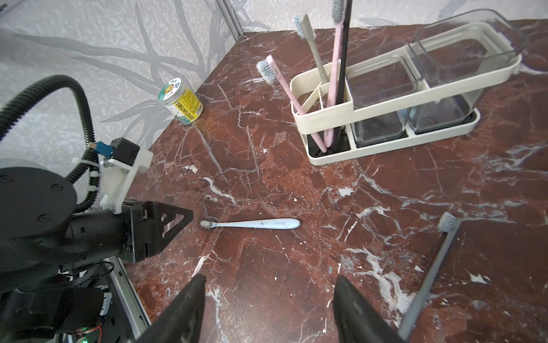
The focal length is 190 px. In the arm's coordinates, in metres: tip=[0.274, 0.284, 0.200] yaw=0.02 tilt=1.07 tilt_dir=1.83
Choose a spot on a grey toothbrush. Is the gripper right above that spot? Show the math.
Grey toothbrush: at (305, 31)
Spot straight below the gripper: (327, 295)
Gap right in the image ≈ 0.038 m, after correcting for the viewing angle (in raw pixels, the point is left of the landing spot)
Gap up in the image ≈ 0.218 m
Image right, in the arm's axes = (cos(yaw), sin(yaw)) = (cos(0.02), sin(0.02)) = (1.000, 0.020)
Image up, in the arm's axes = (-sin(yaw), cos(yaw)) = (-0.020, 1.000)
Move = gap right × image right + gap up × image up = 0.038 × (1.000, 0.020) + 0.218 × (-0.020, 1.000) = (0.034, 0.219) m
New position = tip + move = (0.274, 0.284) + (0.034, 0.219) = (0.308, 0.503) m
Length of the move = √(0.034² + 0.219²) = 0.222 m
Lined up (within 0.02 m)? 0.222 ≥ 0.02, so no
